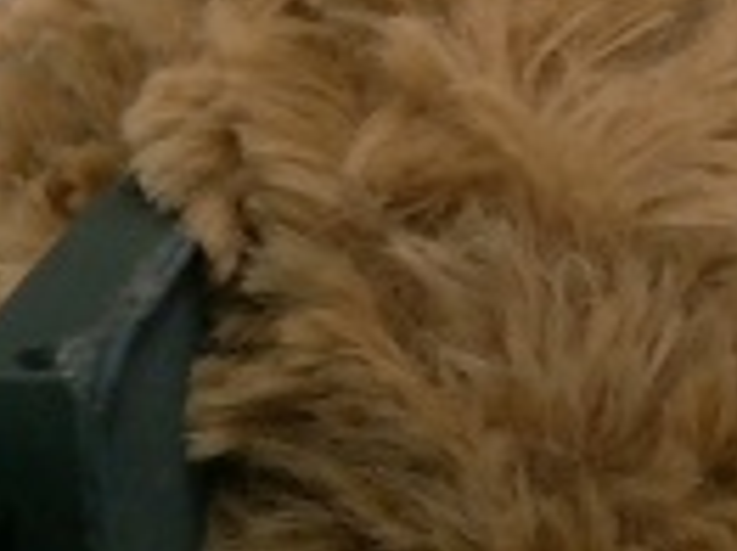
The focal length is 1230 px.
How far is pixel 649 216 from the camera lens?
0.073m

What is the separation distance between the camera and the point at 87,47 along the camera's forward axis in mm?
93

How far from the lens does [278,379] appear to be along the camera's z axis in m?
0.080

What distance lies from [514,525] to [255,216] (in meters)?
0.025

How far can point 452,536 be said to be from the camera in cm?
7.8

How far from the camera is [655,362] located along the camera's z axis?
0.074 m

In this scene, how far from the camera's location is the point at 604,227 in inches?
2.92

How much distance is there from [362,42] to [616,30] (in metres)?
0.017

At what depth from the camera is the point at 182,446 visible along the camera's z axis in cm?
8.0

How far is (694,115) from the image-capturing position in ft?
0.243

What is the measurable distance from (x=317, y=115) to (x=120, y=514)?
0.027 metres

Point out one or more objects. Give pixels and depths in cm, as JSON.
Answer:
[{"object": "fur", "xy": [632, 42], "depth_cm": 7.7}]

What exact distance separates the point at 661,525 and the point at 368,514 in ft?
0.061

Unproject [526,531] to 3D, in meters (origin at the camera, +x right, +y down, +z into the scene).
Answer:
(0.010, 0.015, 0.076)

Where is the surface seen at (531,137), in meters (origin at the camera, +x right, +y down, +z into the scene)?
(0.010, -0.009, 0.076)
